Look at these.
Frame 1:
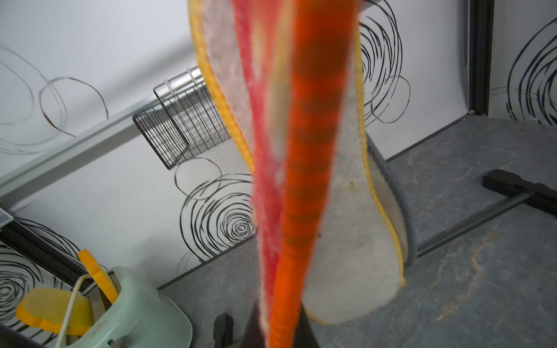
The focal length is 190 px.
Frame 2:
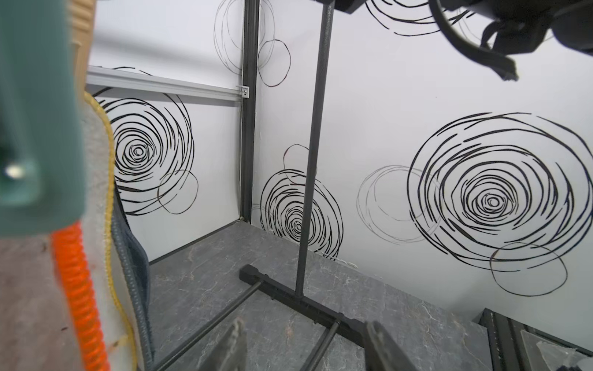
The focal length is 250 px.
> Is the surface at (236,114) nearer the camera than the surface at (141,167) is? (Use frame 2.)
No
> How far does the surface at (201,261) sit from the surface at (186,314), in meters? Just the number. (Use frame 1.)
0.17
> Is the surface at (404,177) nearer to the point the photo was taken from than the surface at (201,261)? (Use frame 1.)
Yes
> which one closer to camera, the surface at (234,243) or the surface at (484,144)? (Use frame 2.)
surface at (484,144)
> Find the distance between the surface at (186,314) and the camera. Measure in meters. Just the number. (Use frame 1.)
0.46
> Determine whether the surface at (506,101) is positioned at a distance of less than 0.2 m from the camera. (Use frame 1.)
No
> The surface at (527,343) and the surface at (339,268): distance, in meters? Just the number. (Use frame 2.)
0.40
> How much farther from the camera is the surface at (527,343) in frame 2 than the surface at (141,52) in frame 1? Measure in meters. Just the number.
0.06
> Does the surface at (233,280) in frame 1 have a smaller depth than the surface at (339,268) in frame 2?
Yes
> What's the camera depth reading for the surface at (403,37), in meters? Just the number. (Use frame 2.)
0.53
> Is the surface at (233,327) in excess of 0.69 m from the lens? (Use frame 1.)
No
